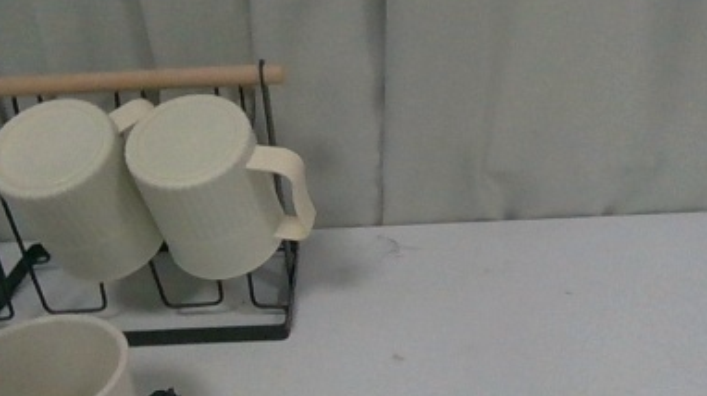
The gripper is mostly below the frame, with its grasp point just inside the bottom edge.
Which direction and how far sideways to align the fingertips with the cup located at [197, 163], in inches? left by 4.6 inches
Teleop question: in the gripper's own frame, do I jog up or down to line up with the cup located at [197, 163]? down
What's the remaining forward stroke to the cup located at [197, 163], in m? 0.304 metres
